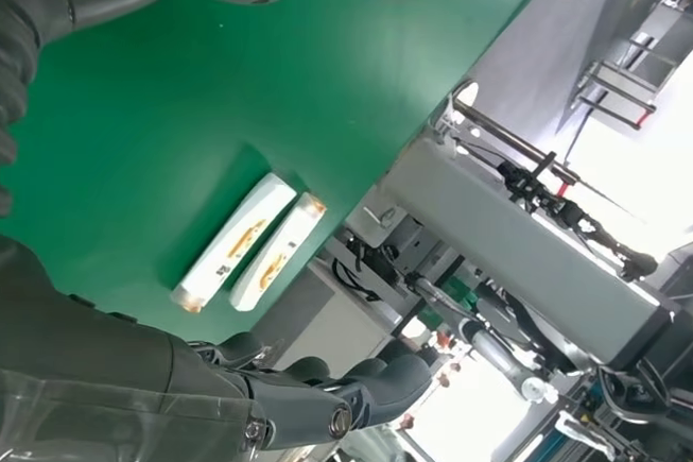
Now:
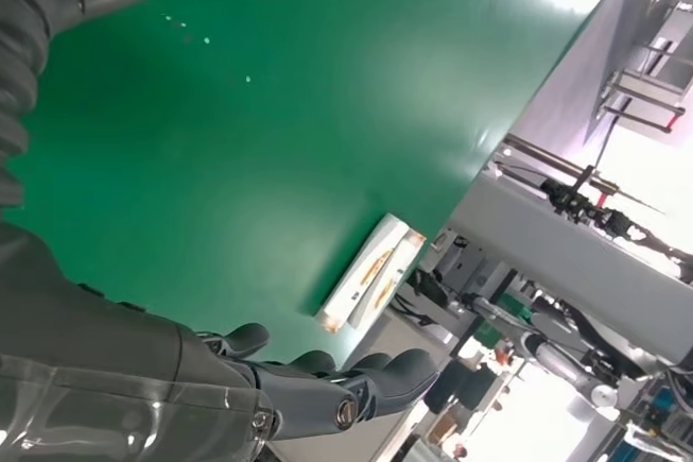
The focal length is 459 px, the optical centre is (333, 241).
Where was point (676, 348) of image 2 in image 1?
[607, 348]
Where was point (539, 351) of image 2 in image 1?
[476, 338]
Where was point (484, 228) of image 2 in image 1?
[430, 207]
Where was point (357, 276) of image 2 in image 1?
[223, 247]
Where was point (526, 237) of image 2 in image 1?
[473, 220]
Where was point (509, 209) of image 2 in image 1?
[459, 189]
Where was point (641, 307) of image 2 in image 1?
[579, 303]
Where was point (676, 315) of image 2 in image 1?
[612, 314]
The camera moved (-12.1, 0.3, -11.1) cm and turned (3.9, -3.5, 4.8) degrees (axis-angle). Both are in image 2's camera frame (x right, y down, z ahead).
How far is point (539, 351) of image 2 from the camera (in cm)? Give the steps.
In image 1: (476, 338)
Lens distortion: small
With the camera's turn undone = (476, 338) rotated by (-3.9, 3.5, -4.8) degrees = (519, 360)
Shift in x = 519 − 539 = -20 px
Pixels from centre = 519 − 333 = 186 px
Depth = (focal length × move right − pixels from centre × move ahead) ÷ shift = (459 × (-12.1) − 186 × (-11.1)) ÷ (-20) = (-5553.9 − (-2064.6)) ÷ (-20) = -3489.3 ÷ (-20) = 174.5 cm
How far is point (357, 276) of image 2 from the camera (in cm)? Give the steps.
In image 1: (223, 247)
Lens distortion: small
With the camera's turn undone = (223, 247) rotated by (-3.9, 3.5, -4.8) degrees = (254, 286)
Shift in x = 254 − 357 = -103 px
Pixels from centre = 254 − 333 = -79 px
Depth = (focal length × move right − pixels from centre × move ahead) ÷ shift = (459 × (-12.1) − (-79) × (-11.1)) ÷ (-103) = (-5553.9 − 876.9) ÷ (-103) = -6430.8 ÷ (-103) = 62.4 cm
